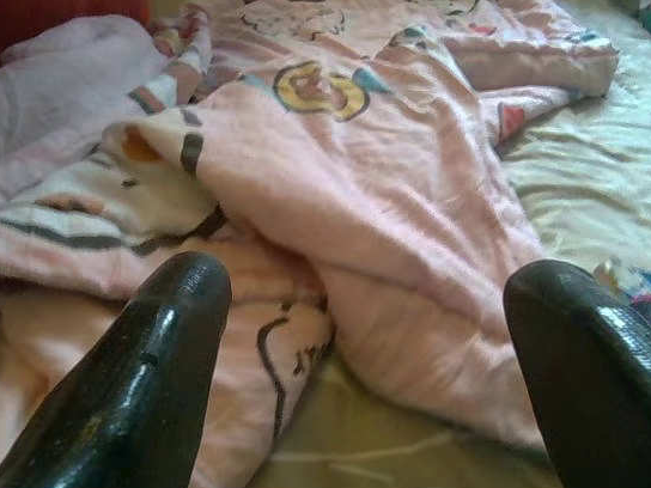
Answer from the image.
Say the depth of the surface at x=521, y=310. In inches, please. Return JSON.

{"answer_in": 3.7}

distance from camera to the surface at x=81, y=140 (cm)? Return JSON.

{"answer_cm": 26.1}

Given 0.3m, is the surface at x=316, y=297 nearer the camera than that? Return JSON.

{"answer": true}

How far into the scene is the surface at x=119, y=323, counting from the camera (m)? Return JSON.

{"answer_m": 0.072}

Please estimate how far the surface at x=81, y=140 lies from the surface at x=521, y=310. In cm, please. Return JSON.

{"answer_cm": 24.9}

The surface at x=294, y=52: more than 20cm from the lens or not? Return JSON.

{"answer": true}

